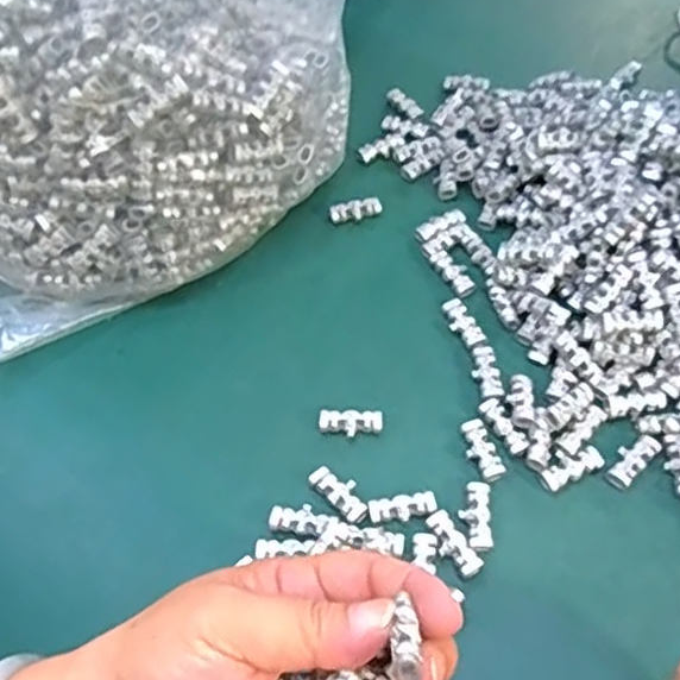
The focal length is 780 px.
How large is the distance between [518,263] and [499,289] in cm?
1.7

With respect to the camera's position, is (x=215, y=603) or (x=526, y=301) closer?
(x=215, y=603)

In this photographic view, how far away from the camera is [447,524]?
0.340m

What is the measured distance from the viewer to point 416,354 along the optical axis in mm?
399

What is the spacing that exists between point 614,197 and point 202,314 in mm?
223

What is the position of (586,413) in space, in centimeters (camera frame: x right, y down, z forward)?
(11.8, 3.5, 36.9)

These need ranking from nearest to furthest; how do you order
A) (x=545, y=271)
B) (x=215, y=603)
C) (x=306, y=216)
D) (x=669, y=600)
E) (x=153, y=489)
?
(x=215, y=603) → (x=669, y=600) → (x=153, y=489) → (x=545, y=271) → (x=306, y=216)

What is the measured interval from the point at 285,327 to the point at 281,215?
0.223 feet

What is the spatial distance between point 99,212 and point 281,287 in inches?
4.11

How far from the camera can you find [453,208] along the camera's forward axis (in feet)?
1.492

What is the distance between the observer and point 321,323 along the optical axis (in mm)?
415

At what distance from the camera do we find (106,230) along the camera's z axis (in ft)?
1.251

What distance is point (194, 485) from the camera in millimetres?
356

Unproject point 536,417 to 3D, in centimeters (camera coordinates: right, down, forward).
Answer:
(9.3, 3.7, 36.6)

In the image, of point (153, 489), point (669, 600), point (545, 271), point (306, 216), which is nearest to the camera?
point (669, 600)

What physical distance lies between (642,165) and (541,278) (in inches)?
3.38

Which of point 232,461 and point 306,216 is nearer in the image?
point 232,461

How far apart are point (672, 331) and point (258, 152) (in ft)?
0.732

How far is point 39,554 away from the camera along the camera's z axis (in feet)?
1.111

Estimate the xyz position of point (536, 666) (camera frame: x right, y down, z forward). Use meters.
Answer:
(0.079, 0.131, 0.312)

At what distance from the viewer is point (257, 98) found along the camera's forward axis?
1.240ft

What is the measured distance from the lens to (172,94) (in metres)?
0.351
